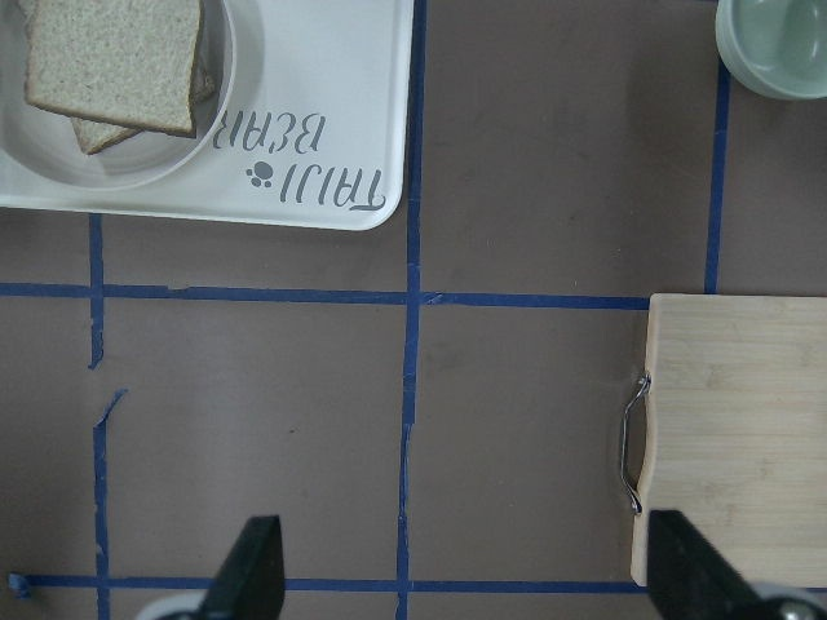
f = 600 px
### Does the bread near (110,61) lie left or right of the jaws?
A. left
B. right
A. left

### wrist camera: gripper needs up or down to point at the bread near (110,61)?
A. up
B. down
A. up

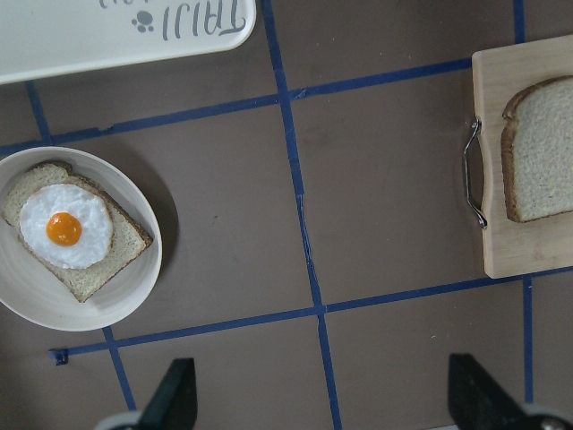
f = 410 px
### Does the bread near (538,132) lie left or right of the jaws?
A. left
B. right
B. right

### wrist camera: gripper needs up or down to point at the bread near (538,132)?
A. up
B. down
A. up

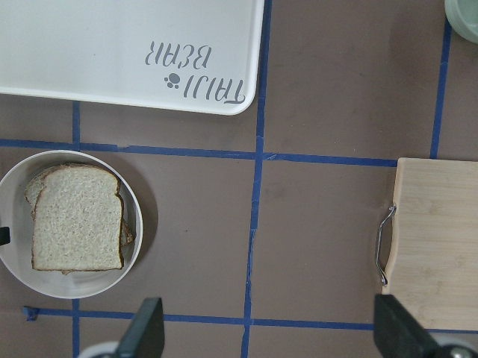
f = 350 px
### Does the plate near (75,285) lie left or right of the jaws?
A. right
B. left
B. left

